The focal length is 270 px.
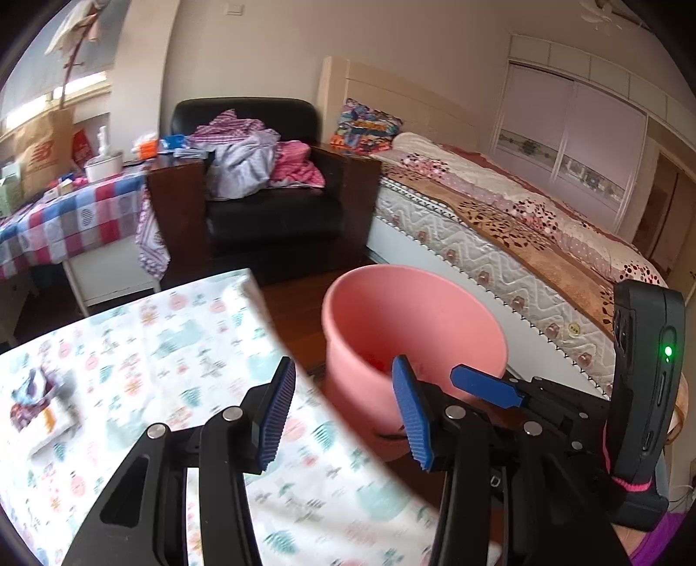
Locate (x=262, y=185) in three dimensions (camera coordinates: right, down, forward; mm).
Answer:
(-322, -424, 936)

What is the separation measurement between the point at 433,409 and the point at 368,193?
1141 millimetres

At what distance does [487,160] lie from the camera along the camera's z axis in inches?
68.05

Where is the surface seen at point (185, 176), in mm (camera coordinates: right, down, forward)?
(-491, -362, 653)

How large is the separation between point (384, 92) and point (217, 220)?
4.651ft

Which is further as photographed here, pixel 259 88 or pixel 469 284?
pixel 259 88

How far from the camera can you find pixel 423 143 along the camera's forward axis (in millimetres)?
1280

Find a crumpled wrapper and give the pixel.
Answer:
(37, 392)

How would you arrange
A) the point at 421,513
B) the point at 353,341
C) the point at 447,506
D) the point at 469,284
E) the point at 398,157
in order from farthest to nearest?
the point at 398,157
the point at 469,284
the point at 353,341
the point at 421,513
the point at 447,506

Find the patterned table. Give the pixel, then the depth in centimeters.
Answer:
(183, 331), 26.2 centimeters

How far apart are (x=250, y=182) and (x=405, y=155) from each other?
0.799 meters

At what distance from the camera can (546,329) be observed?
2.232 ft

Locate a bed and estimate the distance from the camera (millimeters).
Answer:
[522,227], 837 millimeters

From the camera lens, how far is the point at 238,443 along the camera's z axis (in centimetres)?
6.6

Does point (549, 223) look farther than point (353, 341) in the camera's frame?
Yes

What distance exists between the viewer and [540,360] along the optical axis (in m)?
0.713

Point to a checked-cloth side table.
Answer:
(65, 218)

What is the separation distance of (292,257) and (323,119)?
2.981ft

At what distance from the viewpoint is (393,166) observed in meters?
1.225

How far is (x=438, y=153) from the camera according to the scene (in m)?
1.206

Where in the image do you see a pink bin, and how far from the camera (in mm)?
[413,322], 413 mm

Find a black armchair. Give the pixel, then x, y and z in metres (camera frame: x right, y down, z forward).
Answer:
[270,192], at (-0.300, -0.409, 0.978)

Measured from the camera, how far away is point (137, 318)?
25.2 cm
